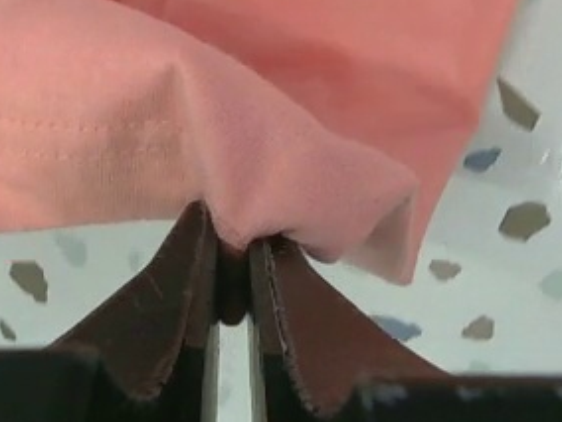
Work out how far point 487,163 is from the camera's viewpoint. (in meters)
Around 0.249 m
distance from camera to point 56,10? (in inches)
Around 5.7 in
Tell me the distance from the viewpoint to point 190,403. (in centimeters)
Around 7.3 cm
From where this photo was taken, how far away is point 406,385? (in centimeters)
Around 3.4 cm
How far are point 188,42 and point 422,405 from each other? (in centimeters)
Around 11.2 cm
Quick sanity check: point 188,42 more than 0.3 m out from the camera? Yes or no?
No
